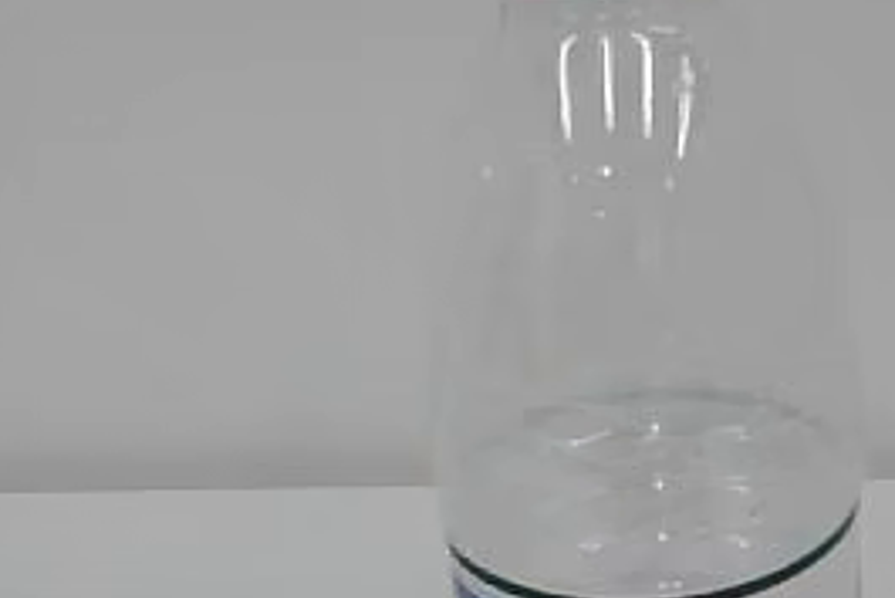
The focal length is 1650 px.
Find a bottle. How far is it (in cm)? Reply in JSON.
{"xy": [646, 447], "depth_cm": 21.4}
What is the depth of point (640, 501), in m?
0.21
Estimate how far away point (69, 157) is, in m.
0.48
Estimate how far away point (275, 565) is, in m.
0.47
